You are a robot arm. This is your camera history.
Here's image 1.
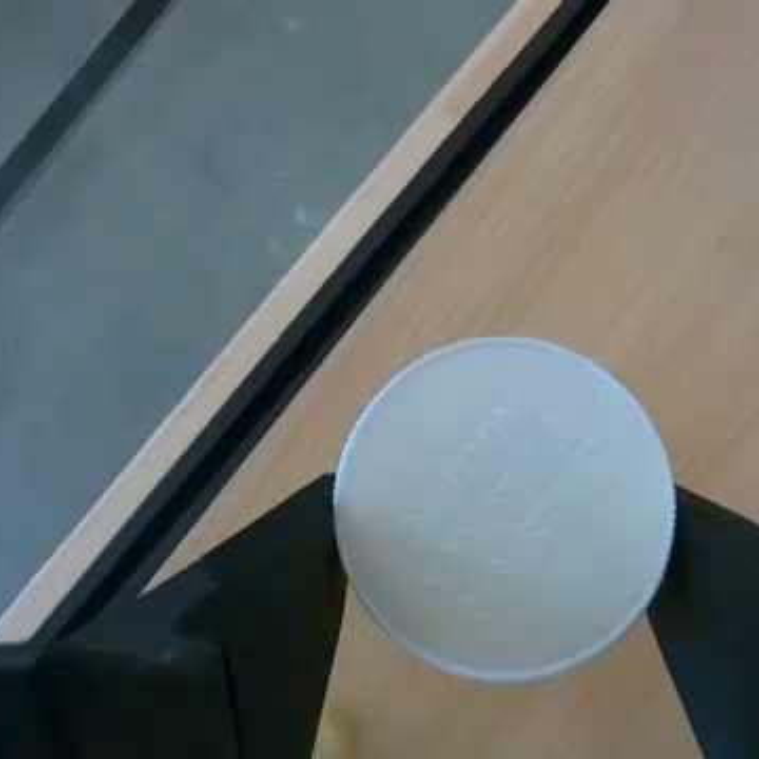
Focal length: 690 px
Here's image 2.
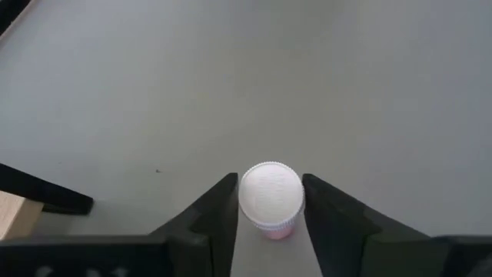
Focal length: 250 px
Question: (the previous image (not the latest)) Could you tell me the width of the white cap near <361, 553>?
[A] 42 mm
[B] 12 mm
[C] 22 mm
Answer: A

